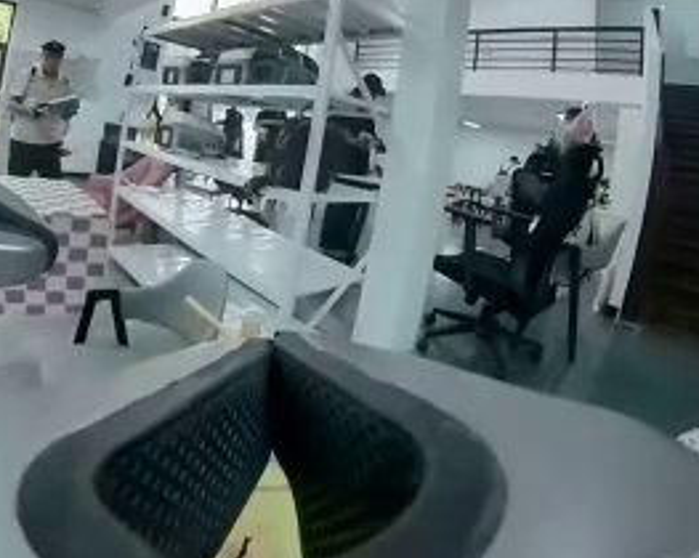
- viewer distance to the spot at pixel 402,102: 1.65 m
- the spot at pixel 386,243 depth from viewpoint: 1.83 m
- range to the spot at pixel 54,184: 1.84 m
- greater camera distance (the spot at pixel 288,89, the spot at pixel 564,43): the spot at pixel 564,43
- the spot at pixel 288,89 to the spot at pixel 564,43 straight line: 6.61 m
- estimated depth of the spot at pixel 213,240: 2.11 m
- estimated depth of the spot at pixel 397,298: 1.84 m
